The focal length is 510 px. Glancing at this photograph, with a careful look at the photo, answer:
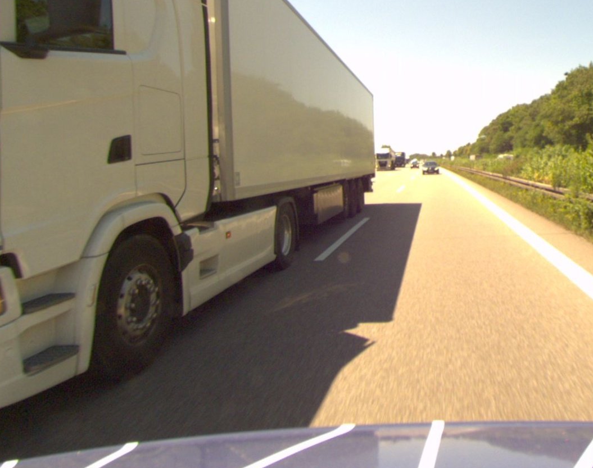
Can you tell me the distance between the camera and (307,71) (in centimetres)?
905

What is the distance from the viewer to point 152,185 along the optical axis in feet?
14.9

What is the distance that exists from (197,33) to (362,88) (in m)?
11.1

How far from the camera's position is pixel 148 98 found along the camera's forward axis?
4.41m

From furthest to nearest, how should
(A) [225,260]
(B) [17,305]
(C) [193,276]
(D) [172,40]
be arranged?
(A) [225,260], (C) [193,276], (D) [172,40], (B) [17,305]

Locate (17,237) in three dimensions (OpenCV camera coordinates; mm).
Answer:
(-1449, -14, 3385)

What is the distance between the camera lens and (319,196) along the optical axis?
10259 millimetres

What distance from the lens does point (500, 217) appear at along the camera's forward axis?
42.4ft

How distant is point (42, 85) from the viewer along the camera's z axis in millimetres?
3409

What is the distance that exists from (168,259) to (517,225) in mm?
8859

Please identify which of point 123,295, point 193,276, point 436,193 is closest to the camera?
point 123,295

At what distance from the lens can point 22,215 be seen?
3.40 metres

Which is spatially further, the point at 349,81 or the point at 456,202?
the point at 456,202

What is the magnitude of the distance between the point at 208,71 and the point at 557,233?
7823mm

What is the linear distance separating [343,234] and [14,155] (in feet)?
30.1

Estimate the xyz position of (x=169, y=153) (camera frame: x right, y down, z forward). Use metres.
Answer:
(-1.00, -0.70, 4.77)

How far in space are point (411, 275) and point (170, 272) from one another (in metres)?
3.62

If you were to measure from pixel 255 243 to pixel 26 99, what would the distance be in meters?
3.52

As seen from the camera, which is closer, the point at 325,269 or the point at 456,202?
the point at 325,269

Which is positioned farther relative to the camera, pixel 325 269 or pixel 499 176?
pixel 499 176

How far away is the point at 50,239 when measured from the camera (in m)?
3.59

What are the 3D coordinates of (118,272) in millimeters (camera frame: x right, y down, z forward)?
(-1158, 239, 4154)

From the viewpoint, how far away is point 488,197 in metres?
19.3
